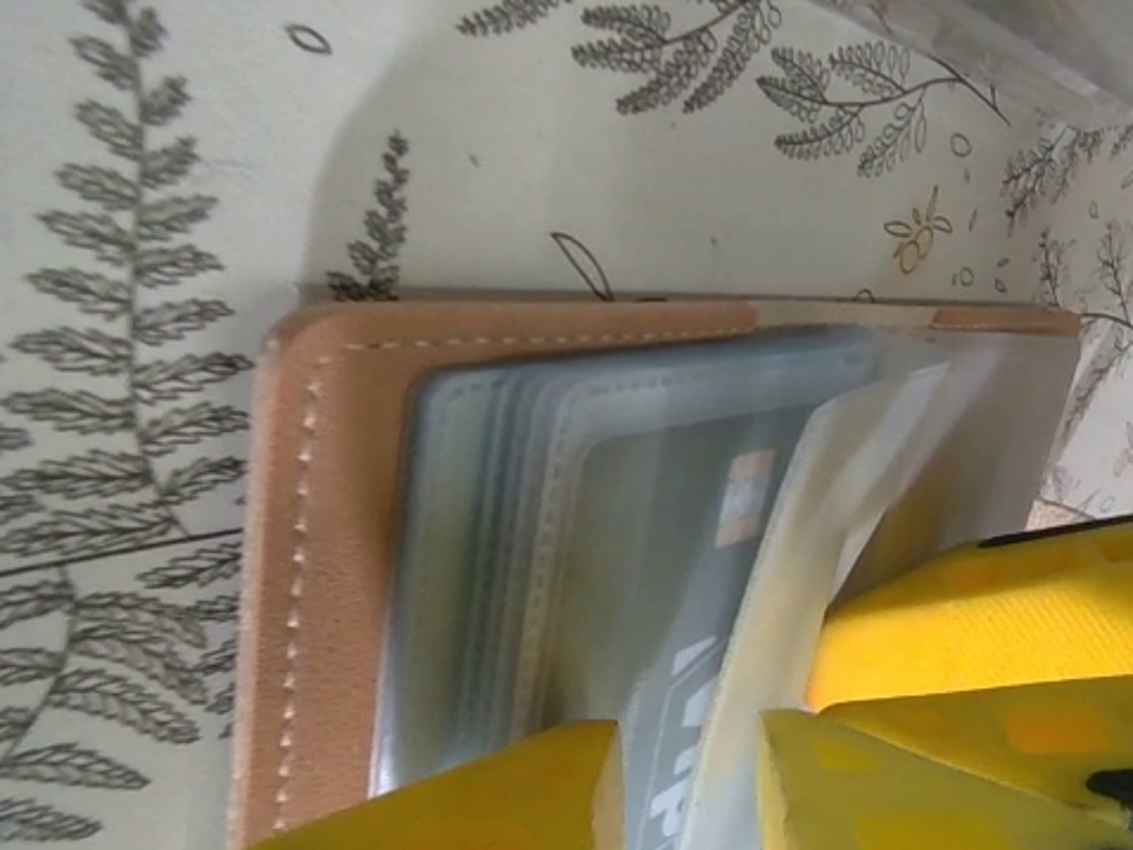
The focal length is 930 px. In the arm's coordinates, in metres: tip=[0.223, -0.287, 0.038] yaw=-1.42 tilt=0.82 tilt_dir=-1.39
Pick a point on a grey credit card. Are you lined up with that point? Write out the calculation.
Grey credit card: at (701, 587)
Where the gripper would land if lowered vertically: (595, 696)
Error right in the image: about 0.018 m
Error up in the image: about 0.004 m
Image right, in the arm's axes = (cos(yaw), sin(yaw)) = (cos(-1.42), sin(-1.42)) = (0.150, -0.989)
Image up, in the arm's axes = (-sin(yaw), cos(yaw)) = (0.989, 0.150)
Move = error right * image right + error up * image up = 0.018 * (0.150, -0.989) + 0.004 * (0.989, 0.150) = (0.007, -0.017) m
Goal = tip + move = (0.223, -0.287) + (0.007, -0.017) = (0.230, -0.304) m
Distance to move = sqrt(0.007^2 + (-0.017)^2) = 0.018 m
Lined up (within 0.02 m)? 0.018 < 0.02, so yes
